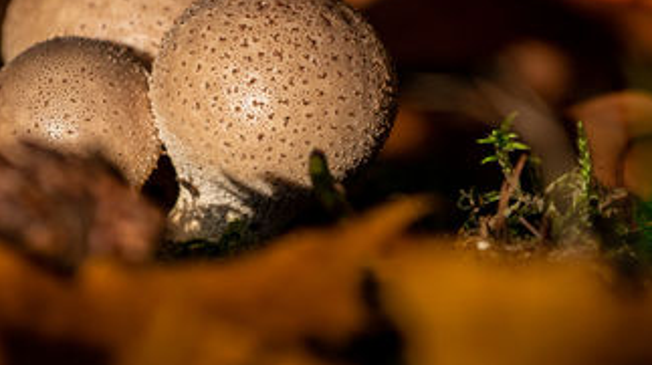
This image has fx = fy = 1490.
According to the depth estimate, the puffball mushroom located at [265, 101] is 18.6 cm from the camera.
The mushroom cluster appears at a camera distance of 18.9 cm.
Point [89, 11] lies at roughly 21.2 cm from the camera.
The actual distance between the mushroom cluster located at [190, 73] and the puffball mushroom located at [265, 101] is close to 1.1 cm.
